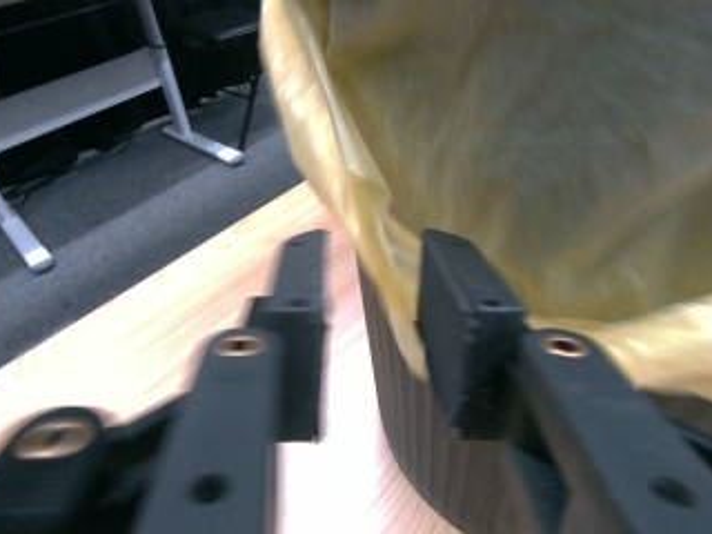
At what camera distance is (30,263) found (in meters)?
1.445

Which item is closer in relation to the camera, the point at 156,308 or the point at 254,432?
the point at 254,432

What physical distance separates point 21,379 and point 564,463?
39.8 cm

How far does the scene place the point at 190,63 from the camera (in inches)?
83.58

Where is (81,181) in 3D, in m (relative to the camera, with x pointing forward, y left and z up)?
(1.856, 1.088, 0.339)

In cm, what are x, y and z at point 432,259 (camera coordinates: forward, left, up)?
(10.1, -1.6, 0.2)

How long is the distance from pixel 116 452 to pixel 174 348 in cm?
31.6

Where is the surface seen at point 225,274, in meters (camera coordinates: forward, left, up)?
(0.417, 0.114, -0.007)

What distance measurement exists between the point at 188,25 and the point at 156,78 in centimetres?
24.2

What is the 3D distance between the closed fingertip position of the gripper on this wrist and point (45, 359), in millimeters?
348

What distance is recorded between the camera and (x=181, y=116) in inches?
77.70

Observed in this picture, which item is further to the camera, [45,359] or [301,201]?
[301,201]

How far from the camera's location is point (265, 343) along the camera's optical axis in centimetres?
7.4

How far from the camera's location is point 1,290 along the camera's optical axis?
4.617 feet

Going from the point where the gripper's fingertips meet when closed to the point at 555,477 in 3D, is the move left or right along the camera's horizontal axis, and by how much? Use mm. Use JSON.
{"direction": "right", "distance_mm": 23}

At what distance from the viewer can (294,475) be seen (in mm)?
283

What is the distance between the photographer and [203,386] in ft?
0.207

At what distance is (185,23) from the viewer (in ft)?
6.111

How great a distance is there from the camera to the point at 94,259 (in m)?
1.491

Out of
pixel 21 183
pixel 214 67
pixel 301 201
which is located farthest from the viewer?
pixel 214 67

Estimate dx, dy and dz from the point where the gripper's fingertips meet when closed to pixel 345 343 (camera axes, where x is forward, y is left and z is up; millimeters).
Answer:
(241, 12, -49)

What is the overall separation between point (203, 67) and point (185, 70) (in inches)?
3.70

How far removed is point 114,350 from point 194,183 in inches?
60.62

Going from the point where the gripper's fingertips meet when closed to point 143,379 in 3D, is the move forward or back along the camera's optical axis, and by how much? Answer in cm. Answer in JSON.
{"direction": "forward", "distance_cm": 22.4}

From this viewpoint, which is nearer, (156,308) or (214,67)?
(156,308)

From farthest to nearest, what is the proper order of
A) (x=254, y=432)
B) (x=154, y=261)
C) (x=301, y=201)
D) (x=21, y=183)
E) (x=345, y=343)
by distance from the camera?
(x=21, y=183), (x=154, y=261), (x=301, y=201), (x=345, y=343), (x=254, y=432)

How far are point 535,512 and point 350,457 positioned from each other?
0.794ft
